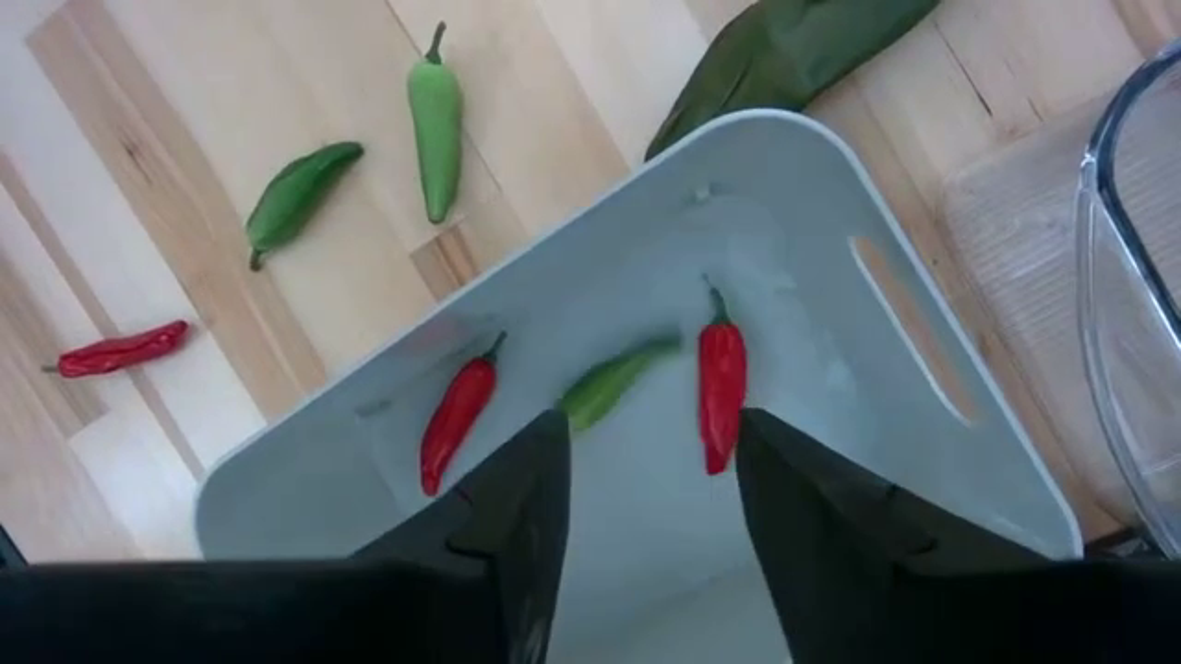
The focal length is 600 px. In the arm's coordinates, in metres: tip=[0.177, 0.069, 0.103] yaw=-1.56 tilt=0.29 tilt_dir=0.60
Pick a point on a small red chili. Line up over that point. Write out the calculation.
Small red chili: pixel (720, 342)
Where the gripper would land: (677, 354)
Offset right in the image ≈ 0.015 m
Offset up in the image ≈ 0.006 m
Image right, in the arm's axes = (cos(yaw), sin(yaw)) = (cos(-1.56), sin(-1.56)) = (0.011, -1.000)
Image up, in the arm's axes = (-sin(yaw), cos(yaw)) = (1.000, 0.011)
Move = offset right × image right + offset up × image up = 0.015 × (0.011, -1.000) + 0.006 × (1.000, 0.011) = (0.006, -0.015) m
New position = tip + move = (0.177, 0.069) + (0.006, -0.015) = (0.183, 0.054) m
Length of the move = √(0.006² + (-0.015)²) = 0.016 m
Lined up already (within 0.02 m)? 0.016 < 0.02, so yes
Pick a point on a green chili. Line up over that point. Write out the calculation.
Green chili: pixel (298, 192)
Where the gripper would land: (677, 354)
Offset right in the image ≈ -0.136 m
Offset up in the image ≈ 0.057 m
Image right, in the arm's axes = (cos(yaw), sin(yaw)) = (cos(-1.56), sin(-1.56)) = (0.011, -1.000)
Image up, in the arm's axes = (-sin(yaw), cos(yaw)) = (1.000, 0.011)
Move = offset right × image right + offset up × image up = -0.136 × (0.011, -1.000) + 0.057 × (1.000, 0.011) = (0.056, 0.137) m
New position = tip + move = (0.177, 0.069) + (0.056, 0.137) = (0.233, 0.206) m
Length of the move = √(0.056² + 0.137²) = 0.148 m
Lined up already (within 0.02 m)? 0.148 ≥ 0.02, so no
